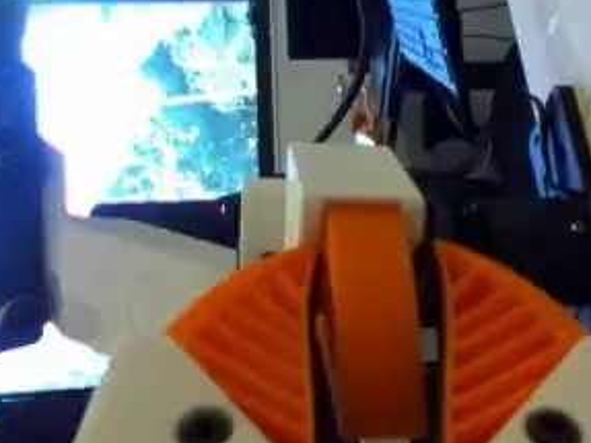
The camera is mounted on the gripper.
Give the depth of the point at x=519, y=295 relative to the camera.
14.2 centimetres

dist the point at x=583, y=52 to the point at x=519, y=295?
32.3 centimetres

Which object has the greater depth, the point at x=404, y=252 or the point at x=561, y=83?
the point at x=561, y=83

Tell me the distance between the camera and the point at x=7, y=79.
29.6 centimetres

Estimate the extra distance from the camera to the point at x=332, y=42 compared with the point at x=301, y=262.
154.5 centimetres

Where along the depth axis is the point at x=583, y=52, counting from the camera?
41.9 centimetres

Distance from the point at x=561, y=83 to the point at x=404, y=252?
35.0 centimetres

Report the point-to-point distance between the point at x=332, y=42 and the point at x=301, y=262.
160.2 centimetres

